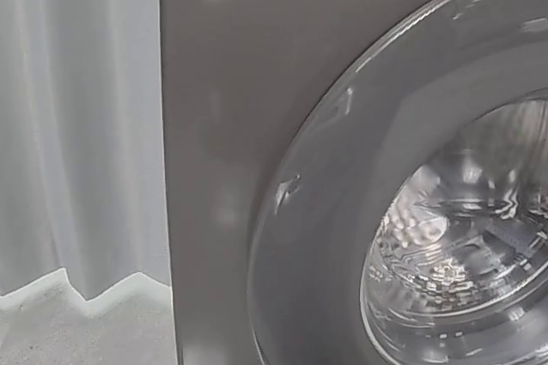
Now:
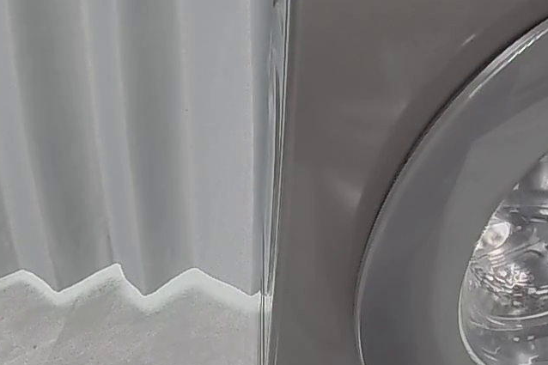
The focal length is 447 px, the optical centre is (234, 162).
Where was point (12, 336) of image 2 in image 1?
out of view
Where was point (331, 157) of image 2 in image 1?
[213, 154]
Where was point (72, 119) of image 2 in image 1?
[10, 124]
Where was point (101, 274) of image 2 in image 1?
[47, 278]
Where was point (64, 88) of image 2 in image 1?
[1, 93]
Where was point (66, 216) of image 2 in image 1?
[8, 221]
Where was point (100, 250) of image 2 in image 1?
[44, 254]
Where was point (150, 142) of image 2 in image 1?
[86, 144]
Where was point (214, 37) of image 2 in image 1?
[145, 38]
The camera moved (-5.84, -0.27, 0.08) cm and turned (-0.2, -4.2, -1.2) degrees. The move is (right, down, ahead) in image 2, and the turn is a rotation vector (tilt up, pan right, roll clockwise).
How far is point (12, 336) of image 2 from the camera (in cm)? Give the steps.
In image 1: out of view, so can't triangulate
Estimated depth ≈ 83.0 cm
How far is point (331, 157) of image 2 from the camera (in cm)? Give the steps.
In image 1: (213, 154)
Lens distortion: small
Corrected for the turn = (213, 154) rotated by (0.2, 4.2, 1.2) degrees = (246, 152)
Parallax in x = 246 - 331 = -85 px
Pixels from centre = 246 - 234 = 12 px
Depth = (focal length · move right - pixels from centre · move ahead) / parallax = (447 · (-5.84) - 12 · 0.08) / (-85) = (-2610.48 - 0.96) / (-85) = -2611.44 / (-85) = 30.7 cm
